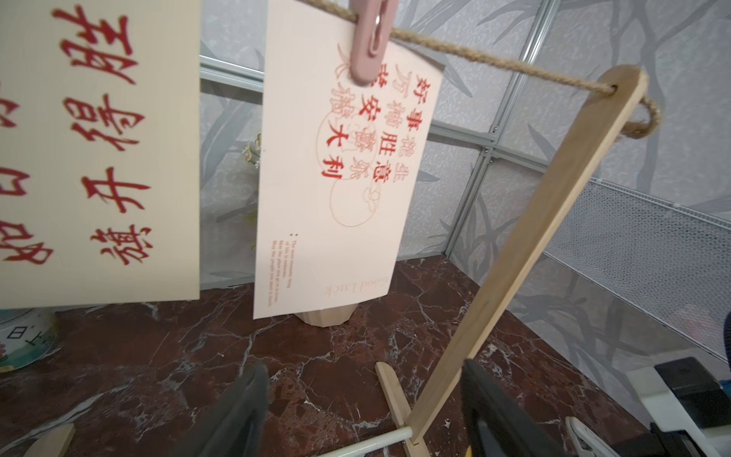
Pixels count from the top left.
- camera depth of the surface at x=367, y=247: 16 centimeters
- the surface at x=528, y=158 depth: 73 centimeters
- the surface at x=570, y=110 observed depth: 66 centimeters
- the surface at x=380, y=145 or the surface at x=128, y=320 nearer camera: The surface at x=380, y=145
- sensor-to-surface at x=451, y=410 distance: 44 centimeters
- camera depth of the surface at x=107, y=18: 8 centimeters
